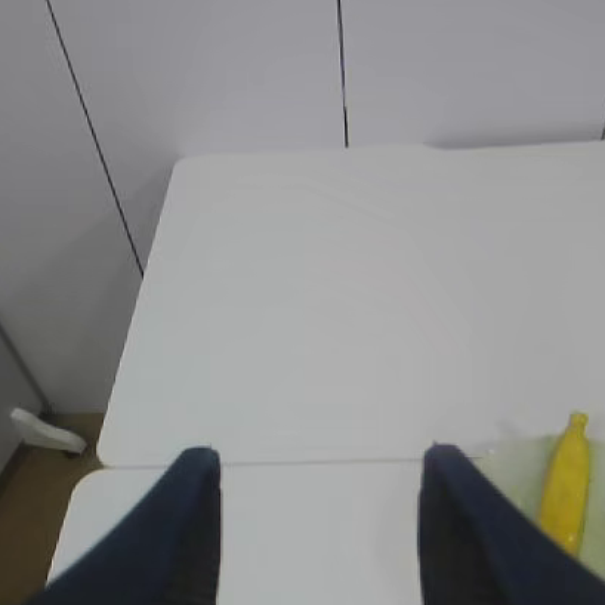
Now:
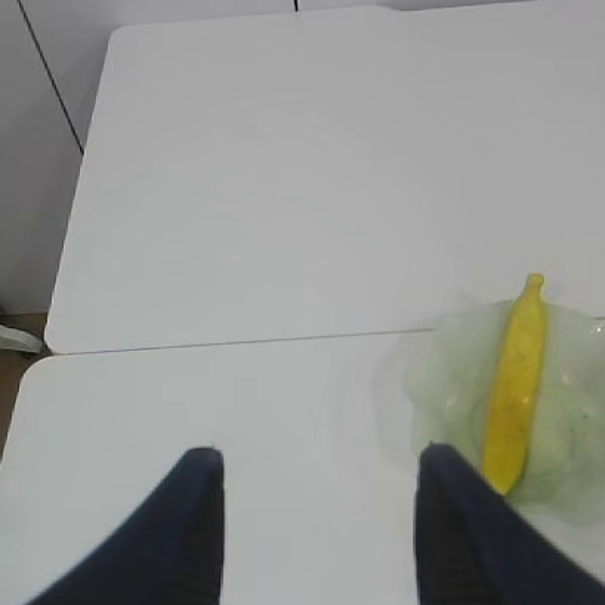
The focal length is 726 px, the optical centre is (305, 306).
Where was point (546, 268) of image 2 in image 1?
[590, 405]
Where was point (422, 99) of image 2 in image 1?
[465, 230]
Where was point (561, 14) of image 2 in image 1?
[598, 152]
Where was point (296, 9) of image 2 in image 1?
[346, 145]
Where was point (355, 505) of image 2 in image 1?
out of view
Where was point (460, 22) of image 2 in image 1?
[501, 158]
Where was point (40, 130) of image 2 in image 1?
[102, 244]
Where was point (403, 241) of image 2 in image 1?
[446, 368]
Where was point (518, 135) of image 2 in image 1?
[558, 267]
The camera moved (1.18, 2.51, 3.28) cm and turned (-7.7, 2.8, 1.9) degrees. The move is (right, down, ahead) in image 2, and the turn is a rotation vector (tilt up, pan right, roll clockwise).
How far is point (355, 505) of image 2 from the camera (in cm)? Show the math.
Match in image 1: out of view, so can't triangulate
Depth ≈ 62.8 cm
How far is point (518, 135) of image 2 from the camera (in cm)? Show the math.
Match in image 1: (558, 267)
Lens distortion: small
Without the rotation = (558, 267) rotated by (7.7, -2.8, -1.9) degrees = (520, 161)
Parallax in y = 161 - 135 = 26 px
Pixels from centre = 161 - 306 = -145 px
Depth = (focal length * move down - pixels from centre * move ahead) / parallax = (726 * 2.51 - (-145) * 3.28) / 26 = (1822.26 - (-475.6)) / 26 = 2297.86 / 26 = 88.4 cm
